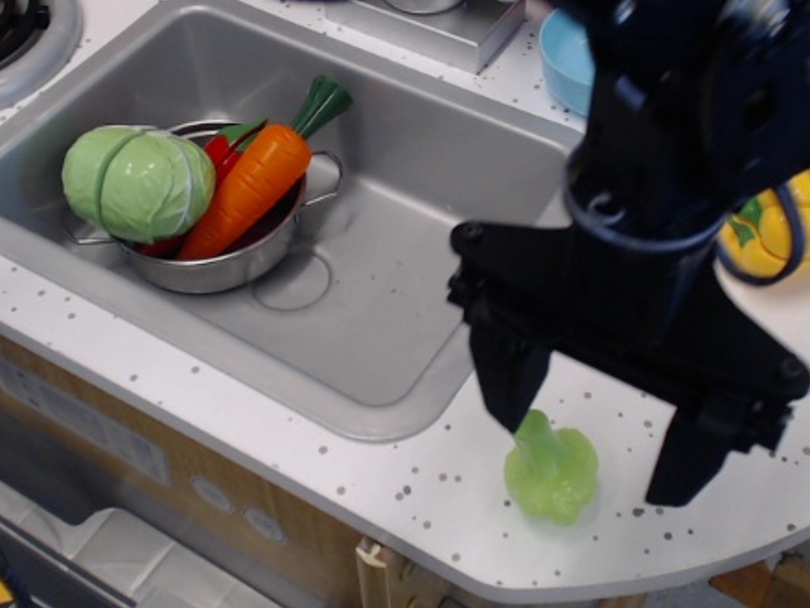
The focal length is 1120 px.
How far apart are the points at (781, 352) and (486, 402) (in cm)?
9.3
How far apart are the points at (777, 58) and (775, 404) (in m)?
0.111
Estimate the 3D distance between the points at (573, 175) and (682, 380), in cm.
7.4
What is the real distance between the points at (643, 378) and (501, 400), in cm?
4.8
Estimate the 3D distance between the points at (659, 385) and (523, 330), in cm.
4.1
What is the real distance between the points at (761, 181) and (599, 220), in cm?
3.7
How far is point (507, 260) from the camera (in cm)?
30.4
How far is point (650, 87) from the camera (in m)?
0.236
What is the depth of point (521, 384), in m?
0.341
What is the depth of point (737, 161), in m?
0.233
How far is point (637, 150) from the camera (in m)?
0.242
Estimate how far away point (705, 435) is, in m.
0.291
